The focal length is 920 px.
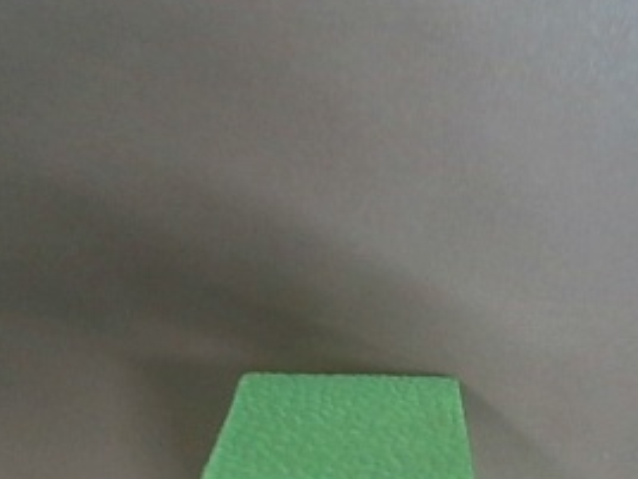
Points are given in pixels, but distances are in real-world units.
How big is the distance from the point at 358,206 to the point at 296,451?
0.07 meters

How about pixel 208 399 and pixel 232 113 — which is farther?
pixel 208 399

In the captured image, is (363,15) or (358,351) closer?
(363,15)

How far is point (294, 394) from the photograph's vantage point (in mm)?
224

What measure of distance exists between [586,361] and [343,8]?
10.8 centimetres

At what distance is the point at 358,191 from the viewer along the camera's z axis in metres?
0.23

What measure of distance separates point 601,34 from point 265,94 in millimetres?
81

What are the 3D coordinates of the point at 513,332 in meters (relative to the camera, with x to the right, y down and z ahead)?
(0.051, 0.024, 0.235)

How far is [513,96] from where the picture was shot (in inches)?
8.64

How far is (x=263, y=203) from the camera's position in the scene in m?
0.23

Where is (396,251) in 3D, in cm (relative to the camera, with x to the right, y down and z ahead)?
(2.0, 0.3, 23.3)

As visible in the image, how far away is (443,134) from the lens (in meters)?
0.22

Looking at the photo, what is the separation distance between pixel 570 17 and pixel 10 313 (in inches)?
6.28

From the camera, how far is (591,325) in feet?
0.76

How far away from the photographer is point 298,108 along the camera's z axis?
0.23 meters

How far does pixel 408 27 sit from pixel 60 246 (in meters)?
0.10

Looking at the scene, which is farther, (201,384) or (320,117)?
(201,384)

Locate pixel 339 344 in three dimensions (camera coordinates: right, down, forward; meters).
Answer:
(0.006, 0.028, 0.241)

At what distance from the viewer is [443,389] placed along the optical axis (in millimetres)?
223

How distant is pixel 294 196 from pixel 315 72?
31 mm

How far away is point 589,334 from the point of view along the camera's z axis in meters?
0.23
